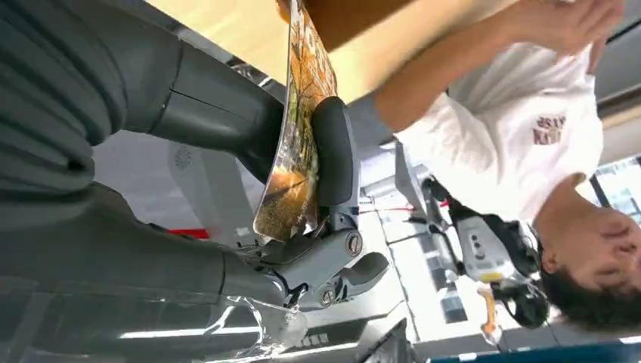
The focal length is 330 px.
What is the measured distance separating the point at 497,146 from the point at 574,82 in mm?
202

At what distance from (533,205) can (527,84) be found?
24.8 centimetres

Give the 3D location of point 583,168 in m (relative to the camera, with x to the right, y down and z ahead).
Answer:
(0.542, -0.032, 0.668)

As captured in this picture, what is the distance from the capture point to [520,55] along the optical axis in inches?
25.65

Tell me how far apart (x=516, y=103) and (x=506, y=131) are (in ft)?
0.189

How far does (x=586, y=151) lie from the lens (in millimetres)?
662

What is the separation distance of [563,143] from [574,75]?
136 mm

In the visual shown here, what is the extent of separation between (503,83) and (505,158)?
0.163 metres

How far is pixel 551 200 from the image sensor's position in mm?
667

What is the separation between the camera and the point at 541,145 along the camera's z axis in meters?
0.641

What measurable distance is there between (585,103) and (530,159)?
0.526 ft

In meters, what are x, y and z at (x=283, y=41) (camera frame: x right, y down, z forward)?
(-0.052, -0.194, 0.445)

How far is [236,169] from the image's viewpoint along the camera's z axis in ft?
4.571

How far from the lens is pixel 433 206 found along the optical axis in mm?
1885

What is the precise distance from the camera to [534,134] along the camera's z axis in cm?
64.1

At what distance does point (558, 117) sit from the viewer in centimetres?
64.0

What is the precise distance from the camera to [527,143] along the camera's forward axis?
641mm

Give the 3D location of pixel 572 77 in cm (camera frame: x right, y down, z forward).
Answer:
(49.9, -21.1, 64.1)
